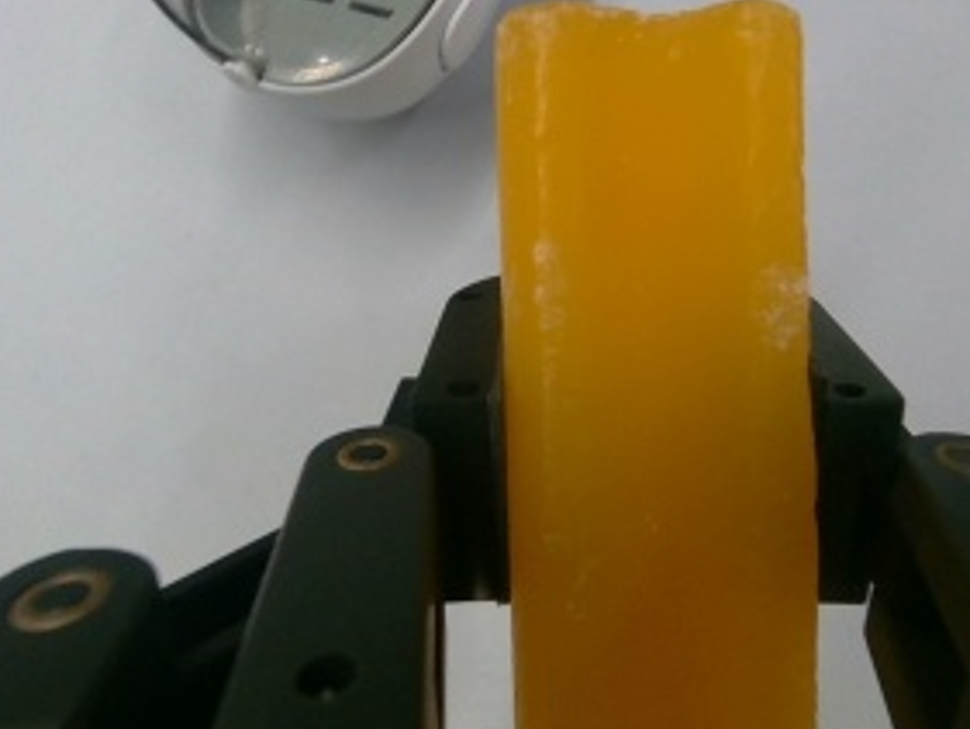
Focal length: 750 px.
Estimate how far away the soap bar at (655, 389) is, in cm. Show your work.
Actual span ~ 3.2 cm
Edges: (507, 394), (807, 384)
Span in the image = sqrt((807 - 507)**2 + (394 - 384)**2) = 300 px
Depth = focal length * actual span / span in the image = 750 * 3.2 / 300 = 8.0 cm
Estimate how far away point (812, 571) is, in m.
0.08
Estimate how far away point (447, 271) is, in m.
0.22
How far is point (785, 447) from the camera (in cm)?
7.9
